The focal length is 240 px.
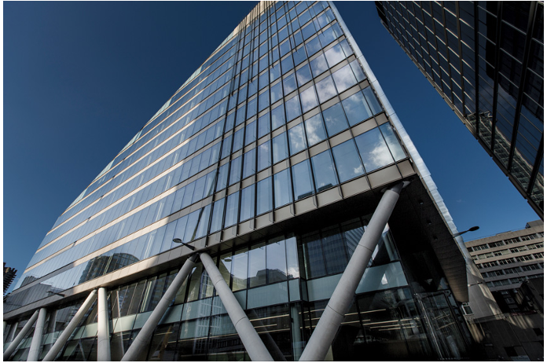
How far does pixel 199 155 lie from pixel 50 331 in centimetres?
2415

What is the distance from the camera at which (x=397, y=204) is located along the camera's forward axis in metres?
13.0

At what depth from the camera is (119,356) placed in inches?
682

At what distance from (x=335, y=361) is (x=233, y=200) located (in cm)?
1112

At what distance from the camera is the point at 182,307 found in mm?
16141

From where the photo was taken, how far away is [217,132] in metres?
25.0

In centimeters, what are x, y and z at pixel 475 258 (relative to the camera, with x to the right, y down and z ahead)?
(6267, 2407, 7431)

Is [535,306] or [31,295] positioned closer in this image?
[535,306]

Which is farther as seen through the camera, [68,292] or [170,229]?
[68,292]

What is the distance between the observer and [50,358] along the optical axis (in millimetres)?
19766

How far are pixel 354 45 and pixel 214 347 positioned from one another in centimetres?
2243

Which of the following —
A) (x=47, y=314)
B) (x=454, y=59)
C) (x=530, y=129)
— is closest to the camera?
(x=530, y=129)

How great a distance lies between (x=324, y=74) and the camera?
19.1 meters

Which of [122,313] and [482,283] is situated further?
[482,283]

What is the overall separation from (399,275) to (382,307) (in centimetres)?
162

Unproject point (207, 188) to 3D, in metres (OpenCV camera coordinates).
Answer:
(-5.56, 0.63, 20.25)

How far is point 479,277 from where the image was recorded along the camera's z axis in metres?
37.0

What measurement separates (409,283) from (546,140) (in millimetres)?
11876

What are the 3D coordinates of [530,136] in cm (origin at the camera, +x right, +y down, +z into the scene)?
(1669, -294, 1555)

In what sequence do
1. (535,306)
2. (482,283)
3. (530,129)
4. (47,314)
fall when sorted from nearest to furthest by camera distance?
(530,129) < (535,306) < (47,314) < (482,283)

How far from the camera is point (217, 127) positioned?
1006 inches

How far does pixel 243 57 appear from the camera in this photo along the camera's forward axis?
32.4 m

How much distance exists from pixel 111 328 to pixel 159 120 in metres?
32.8
